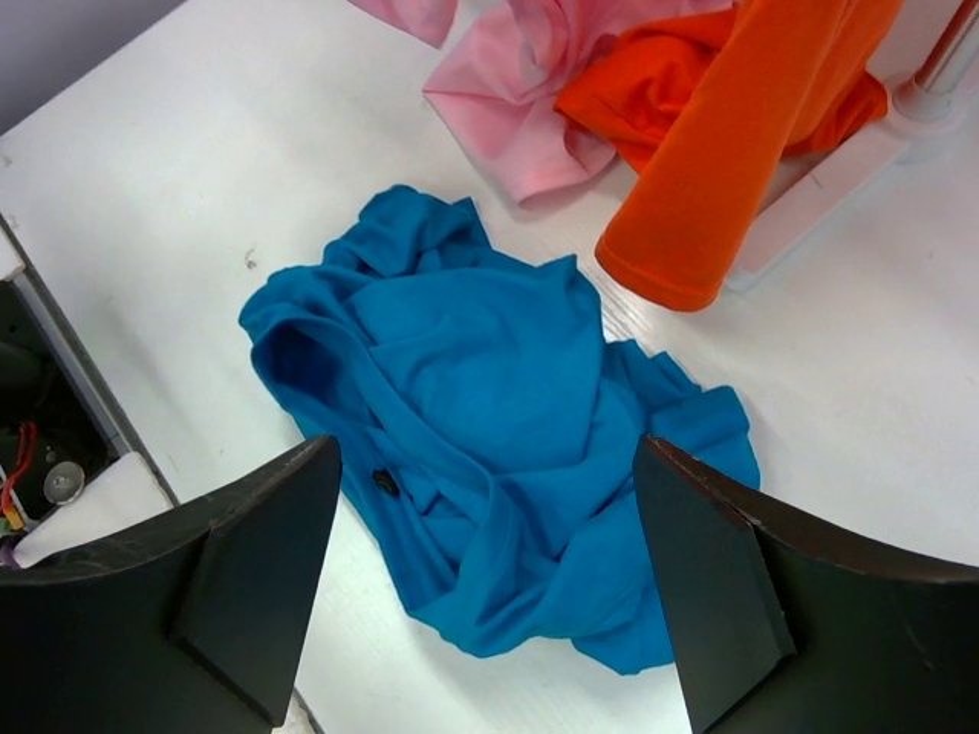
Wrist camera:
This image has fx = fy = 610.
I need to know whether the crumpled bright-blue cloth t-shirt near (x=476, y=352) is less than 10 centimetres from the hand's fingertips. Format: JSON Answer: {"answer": false}
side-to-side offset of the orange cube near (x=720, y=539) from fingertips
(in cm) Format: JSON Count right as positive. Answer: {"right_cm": null}
